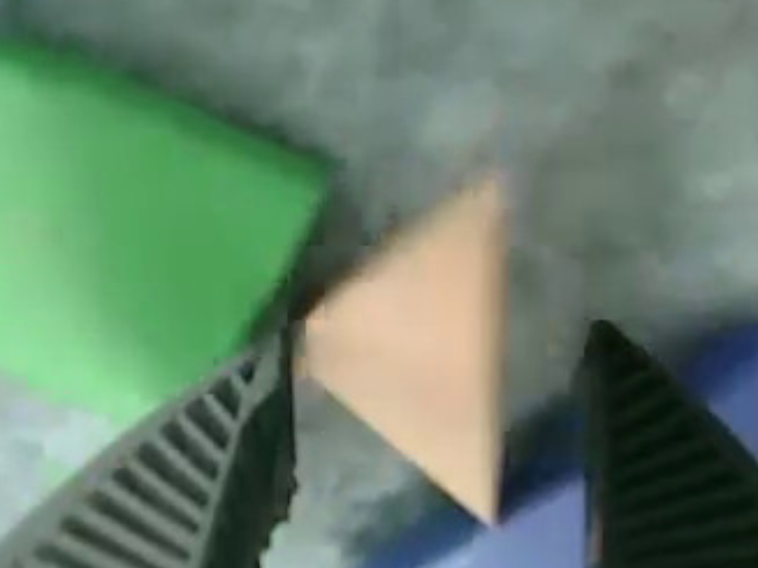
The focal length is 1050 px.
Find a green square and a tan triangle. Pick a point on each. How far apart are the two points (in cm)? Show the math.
Green square: pixel (112, 235), depth ≈ 11.0 cm
Tan triangle: pixel (406, 339), depth ≈ 11.9 cm
Difference across the image ≈ 3.3 cm
Depth difference = 11.9 - 11.0 = 0.9 cm
Straight-line distance = sqrt(difference across the image^2 + depth difference^2) = sqrt(3.3^2 + 0.9^2) = 3.4 cm
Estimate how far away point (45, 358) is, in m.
0.119
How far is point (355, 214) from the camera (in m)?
0.115
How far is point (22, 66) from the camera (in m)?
0.100
